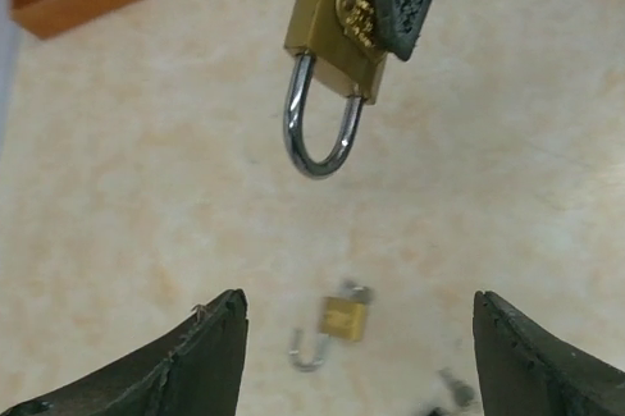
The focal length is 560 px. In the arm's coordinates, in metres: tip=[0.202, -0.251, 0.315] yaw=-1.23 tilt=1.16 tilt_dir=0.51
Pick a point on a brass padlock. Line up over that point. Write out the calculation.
Brass padlock: at (332, 46)
Where the gripper would land: (501, 356)
Error right in the picture ≈ 0.006 m (as if seen from straight overhead; perspective puts the point's pixel left of the landing spot)
Error up in the picture ≈ 0.058 m
Picture right, in the arm's axes = (cos(yaw), sin(yaw)) = (cos(-1.23), sin(-1.23)) = (0.334, -0.942)
Picture up, in the arm's axes = (-sin(yaw), cos(yaw)) = (0.942, 0.334)
Move = error right × picture right + error up × picture up = 0.006 × (0.334, -0.942) + 0.058 × (0.942, 0.334) = (0.057, 0.014) m
Goal = tip + move = (0.202, -0.251) + (0.057, 0.014) = (0.259, -0.237) m
Length of the move = √(0.057² + 0.014²) = 0.059 m
Lined up to begin with (within 0.02 m)? 0.059 ≥ 0.02, so no
